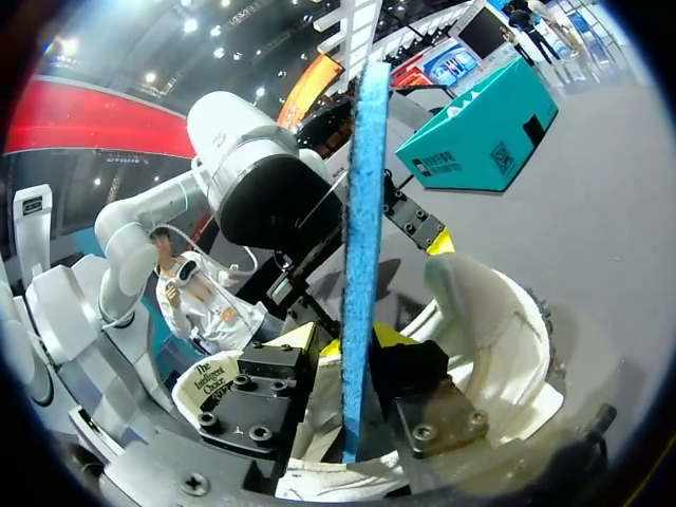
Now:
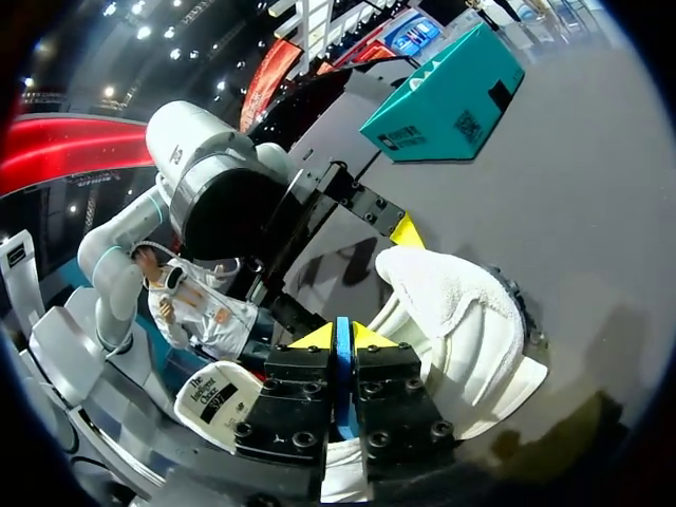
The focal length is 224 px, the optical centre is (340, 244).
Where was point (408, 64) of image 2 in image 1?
[445, 94]
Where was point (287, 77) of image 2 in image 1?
[326, 93]
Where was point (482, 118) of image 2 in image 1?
[515, 151]
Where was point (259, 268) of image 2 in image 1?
[286, 265]
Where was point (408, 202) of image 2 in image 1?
hidden
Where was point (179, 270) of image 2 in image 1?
[192, 264]
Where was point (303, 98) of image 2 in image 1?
[339, 117]
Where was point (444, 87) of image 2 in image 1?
[482, 116]
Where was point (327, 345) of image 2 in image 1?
moved
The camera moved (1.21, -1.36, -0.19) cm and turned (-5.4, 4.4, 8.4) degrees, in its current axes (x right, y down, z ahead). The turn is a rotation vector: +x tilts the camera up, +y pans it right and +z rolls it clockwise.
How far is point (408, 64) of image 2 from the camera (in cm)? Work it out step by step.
Same point in image 1: (445, 94)
Lens distortion: too large to triangulate
Estimated depth: about 212.8 cm
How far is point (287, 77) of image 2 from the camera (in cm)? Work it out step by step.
Same point in image 1: (326, 93)
Lens distortion: too large to triangulate
Estimated depth: about 496.2 cm
